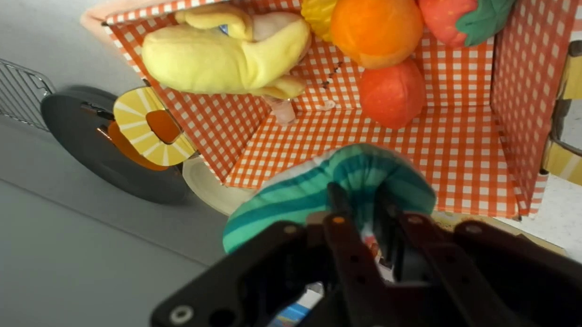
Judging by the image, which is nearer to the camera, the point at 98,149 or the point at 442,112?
the point at 442,112

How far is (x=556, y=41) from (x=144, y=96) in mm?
264

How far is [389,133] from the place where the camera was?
30.0 cm

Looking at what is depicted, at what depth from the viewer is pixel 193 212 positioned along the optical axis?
62.6 cm

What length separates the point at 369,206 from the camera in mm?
160

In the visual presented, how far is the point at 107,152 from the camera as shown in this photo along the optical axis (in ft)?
1.916

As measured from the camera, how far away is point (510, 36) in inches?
8.21

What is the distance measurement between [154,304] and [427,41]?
1.748 feet

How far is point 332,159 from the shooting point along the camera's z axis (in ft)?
0.585

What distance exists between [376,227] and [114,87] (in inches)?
17.07

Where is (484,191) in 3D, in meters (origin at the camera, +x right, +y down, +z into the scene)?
(0.136, 0.020, 0.243)

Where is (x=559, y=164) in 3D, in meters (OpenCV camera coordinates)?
(0.141, 0.000, 0.181)

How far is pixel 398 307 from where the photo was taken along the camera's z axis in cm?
8.7

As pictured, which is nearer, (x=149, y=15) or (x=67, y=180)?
(x=149, y=15)

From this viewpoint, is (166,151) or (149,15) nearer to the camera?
(149,15)

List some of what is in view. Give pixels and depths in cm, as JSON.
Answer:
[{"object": "strawberry", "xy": [452, 13], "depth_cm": 19.1}, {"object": "soft watermelon slice", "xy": [280, 204], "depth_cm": 17.1}, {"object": "plush banana", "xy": [210, 60], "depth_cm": 23.4}, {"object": "red fruit", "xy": [392, 94], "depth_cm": 25.5}]

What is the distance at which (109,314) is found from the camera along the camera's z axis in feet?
1.760

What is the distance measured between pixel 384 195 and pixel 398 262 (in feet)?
0.107
